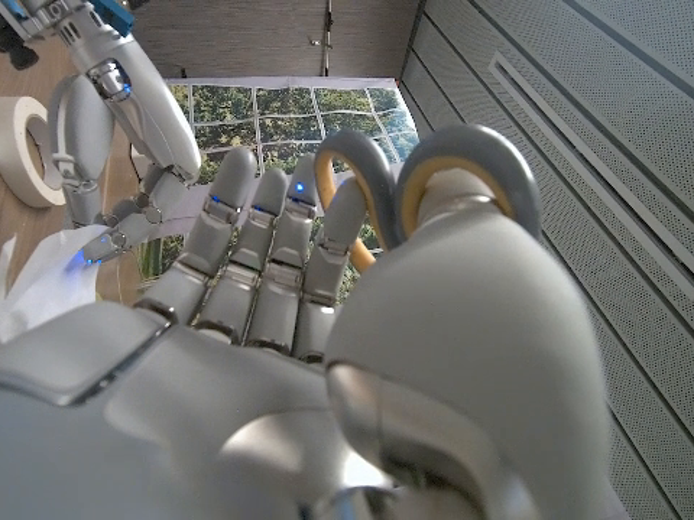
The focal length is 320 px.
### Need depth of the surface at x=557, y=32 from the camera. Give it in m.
About 1.370 metres

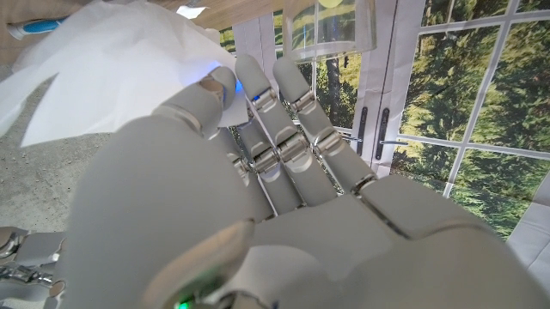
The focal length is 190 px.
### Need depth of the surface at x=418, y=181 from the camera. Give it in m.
About 0.463 metres

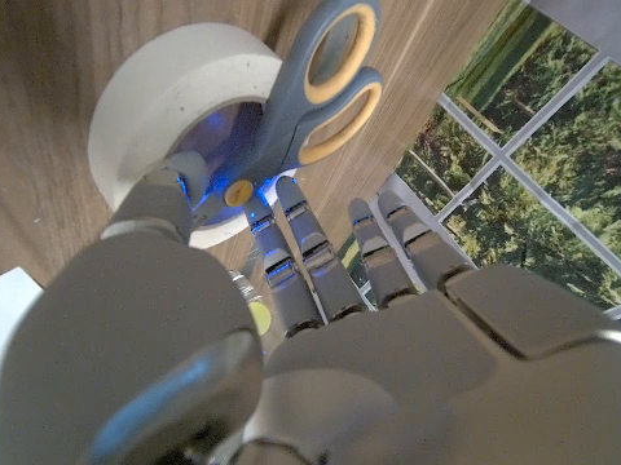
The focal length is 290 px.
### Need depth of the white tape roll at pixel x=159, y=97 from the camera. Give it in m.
About 0.106 metres

